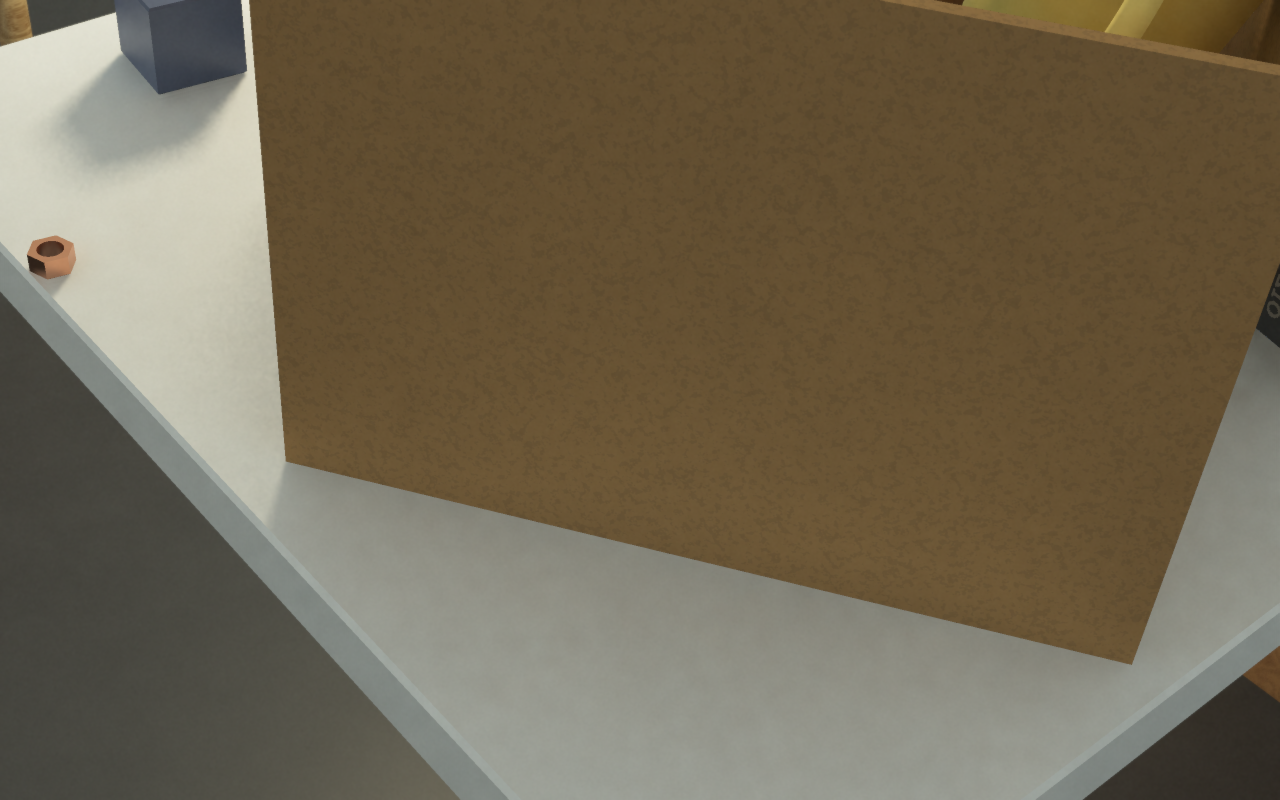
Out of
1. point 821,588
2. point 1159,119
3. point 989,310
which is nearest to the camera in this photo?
point 1159,119

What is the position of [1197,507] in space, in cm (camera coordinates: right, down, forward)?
(20.3, 3.9, 66.3)

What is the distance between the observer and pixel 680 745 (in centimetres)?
56.4

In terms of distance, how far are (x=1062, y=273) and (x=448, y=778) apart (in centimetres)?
24.7

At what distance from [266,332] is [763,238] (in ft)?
0.812

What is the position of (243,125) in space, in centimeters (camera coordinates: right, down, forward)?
(-17.7, -12.2, 81.2)

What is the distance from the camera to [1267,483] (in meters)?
0.676

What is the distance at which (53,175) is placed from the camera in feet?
2.535

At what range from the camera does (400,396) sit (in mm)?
614

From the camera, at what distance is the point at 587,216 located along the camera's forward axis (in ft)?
1.794

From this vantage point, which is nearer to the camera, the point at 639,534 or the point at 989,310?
the point at 989,310

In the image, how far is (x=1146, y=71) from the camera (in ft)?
1.545

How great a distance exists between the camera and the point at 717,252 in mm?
542

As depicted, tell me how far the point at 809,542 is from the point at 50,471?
1059mm

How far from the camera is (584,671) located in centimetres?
58.4

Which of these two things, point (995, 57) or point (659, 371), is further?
point (659, 371)

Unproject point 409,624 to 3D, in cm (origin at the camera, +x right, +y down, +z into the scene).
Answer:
(-7.5, 7.3, 59.4)

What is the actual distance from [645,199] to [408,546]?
0.523 ft

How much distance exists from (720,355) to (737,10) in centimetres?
11.9

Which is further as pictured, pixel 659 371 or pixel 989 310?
pixel 659 371

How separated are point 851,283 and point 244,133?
36.9 centimetres

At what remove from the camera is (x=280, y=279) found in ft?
1.953

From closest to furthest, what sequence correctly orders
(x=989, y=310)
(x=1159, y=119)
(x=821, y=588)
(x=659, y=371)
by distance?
1. (x=1159, y=119)
2. (x=989, y=310)
3. (x=659, y=371)
4. (x=821, y=588)
